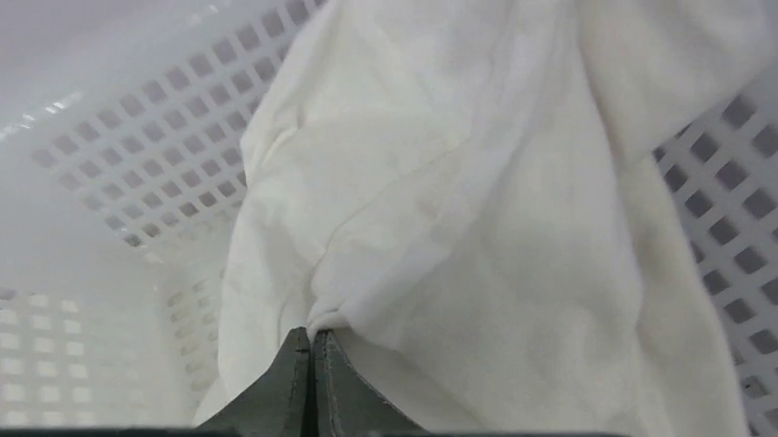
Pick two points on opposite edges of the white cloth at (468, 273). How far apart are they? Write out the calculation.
True span ~ 15.5 cm
Edges: (227, 269), (697, 278)
Apparent span = sqrt((697 - 227)**2 + (278 - 269)**2) = 470 px
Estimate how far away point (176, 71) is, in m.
0.197
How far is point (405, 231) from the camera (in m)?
0.152
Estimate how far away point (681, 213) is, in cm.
16.2
